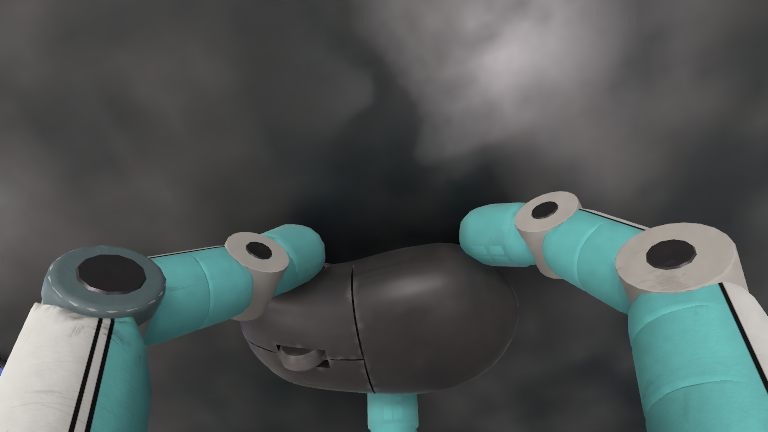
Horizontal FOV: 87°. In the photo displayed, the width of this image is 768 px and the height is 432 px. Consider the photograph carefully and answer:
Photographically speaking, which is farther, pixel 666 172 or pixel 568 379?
pixel 568 379

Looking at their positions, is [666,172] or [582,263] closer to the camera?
[582,263]

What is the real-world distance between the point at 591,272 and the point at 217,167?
0.138 m

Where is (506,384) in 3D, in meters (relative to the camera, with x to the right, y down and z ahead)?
(0.062, 0.085, 0.204)

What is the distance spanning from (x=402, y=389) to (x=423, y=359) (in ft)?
0.062

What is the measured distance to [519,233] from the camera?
127 millimetres

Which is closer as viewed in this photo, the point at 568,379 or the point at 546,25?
the point at 546,25

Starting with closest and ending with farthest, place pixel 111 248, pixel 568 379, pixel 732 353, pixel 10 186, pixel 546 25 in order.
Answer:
pixel 732 353, pixel 111 248, pixel 546 25, pixel 10 186, pixel 568 379

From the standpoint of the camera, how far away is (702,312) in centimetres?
7.1

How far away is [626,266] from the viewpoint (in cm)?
8.9

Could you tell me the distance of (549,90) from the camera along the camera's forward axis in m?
0.152

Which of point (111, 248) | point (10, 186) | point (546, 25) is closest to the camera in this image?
point (111, 248)

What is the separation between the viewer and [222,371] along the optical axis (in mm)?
202

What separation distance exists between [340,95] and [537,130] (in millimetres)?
77

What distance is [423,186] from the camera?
166mm

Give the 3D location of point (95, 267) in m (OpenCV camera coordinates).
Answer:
(-0.061, 0.011, 0.086)

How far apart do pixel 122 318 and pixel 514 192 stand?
0.139 meters

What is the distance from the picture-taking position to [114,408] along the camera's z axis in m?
0.066

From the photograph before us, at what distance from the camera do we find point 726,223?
0.172 metres

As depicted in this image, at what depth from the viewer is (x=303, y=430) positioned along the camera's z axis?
216mm

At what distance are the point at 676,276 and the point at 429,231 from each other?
0.100 metres

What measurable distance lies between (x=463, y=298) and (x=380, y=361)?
0.037 meters

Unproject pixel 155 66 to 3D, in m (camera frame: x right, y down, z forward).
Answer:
(-0.084, -0.055, 0.149)
